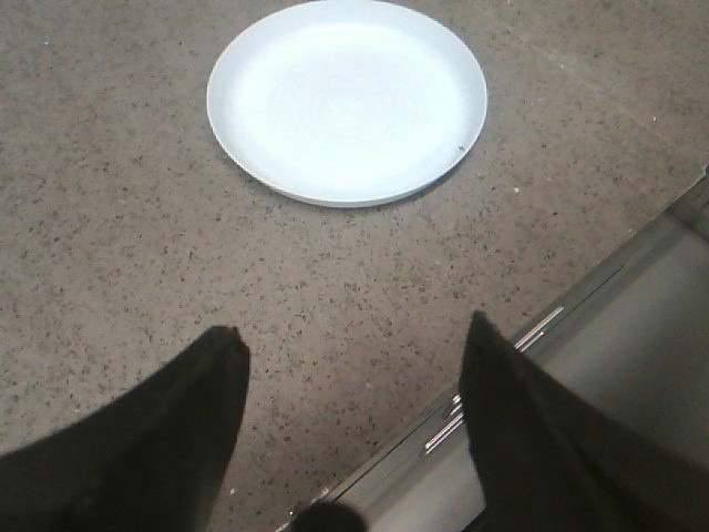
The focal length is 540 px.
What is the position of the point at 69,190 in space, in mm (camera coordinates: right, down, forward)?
(-179, -32, 343)

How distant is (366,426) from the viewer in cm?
27.2

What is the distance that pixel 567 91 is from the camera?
1.268ft

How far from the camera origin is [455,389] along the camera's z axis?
0.934 feet

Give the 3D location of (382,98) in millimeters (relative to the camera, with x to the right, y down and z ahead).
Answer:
(19, -100, 379)

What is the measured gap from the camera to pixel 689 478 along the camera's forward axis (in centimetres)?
6.7

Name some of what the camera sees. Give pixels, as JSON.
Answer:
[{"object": "metal rail", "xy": [576, 333]}]

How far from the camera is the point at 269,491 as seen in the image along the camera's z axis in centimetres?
25.6

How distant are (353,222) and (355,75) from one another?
0.401 ft

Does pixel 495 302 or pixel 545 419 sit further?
pixel 495 302

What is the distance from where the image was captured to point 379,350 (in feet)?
0.953

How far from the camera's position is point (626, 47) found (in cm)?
40.9

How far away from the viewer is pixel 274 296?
12.06 inches

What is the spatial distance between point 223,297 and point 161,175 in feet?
0.324

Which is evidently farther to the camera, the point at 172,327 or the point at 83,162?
the point at 83,162

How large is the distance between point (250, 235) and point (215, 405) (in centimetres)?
23.1

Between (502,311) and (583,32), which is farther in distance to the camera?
(583,32)

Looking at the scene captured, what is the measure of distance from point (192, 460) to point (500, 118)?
1.092ft
